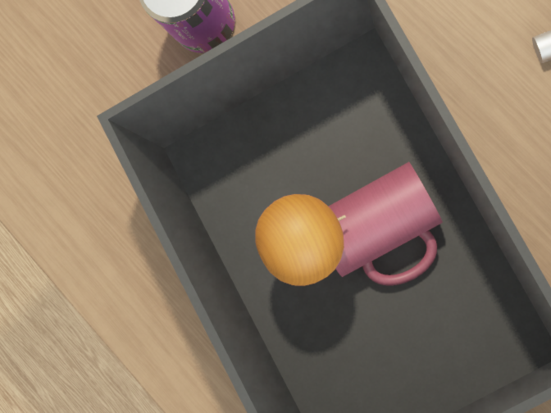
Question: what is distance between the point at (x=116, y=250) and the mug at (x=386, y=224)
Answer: 288 millimetres

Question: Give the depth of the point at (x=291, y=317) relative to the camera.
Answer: 964 millimetres

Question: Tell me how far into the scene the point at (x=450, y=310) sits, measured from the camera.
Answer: 938 millimetres

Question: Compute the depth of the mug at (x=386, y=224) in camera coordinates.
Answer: 893 millimetres

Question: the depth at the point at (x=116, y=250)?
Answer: 1005 millimetres

